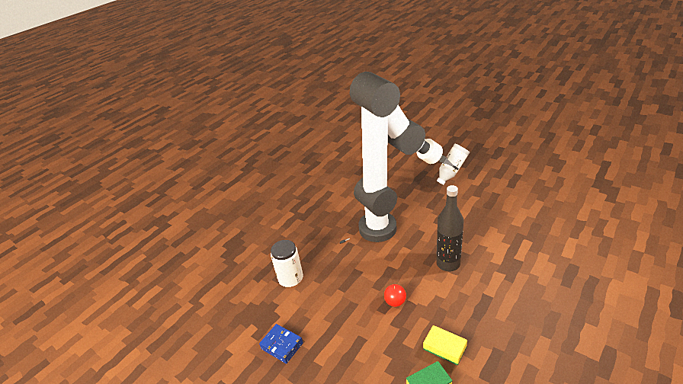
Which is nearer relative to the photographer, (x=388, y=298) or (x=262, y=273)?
(x=388, y=298)

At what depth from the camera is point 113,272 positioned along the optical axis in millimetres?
1594

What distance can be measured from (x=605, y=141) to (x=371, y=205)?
1.125m

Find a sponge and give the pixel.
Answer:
(445, 344)

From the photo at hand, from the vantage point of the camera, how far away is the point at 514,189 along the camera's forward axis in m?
1.720

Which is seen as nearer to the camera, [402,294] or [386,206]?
[402,294]

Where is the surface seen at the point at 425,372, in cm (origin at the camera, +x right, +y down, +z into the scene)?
(21.0, 45.2, 113.7)

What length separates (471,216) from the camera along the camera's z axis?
1.629 meters

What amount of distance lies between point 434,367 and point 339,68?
6.750 ft

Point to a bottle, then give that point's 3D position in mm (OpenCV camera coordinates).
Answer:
(455, 160), at (410, -114, 1640)

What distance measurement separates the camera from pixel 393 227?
1574 mm

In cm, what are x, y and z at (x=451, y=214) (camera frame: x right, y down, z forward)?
(31.7, 6.5, 131.4)

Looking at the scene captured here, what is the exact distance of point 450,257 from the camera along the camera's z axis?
139.9 centimetres

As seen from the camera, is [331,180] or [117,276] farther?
[331,180]

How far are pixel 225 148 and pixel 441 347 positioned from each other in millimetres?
1431

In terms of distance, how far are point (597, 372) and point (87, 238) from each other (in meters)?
1.755

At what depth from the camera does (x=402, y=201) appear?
1733 mm

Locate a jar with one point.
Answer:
(286, 263)

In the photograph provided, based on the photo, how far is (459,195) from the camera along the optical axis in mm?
1726

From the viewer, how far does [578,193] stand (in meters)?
1.665
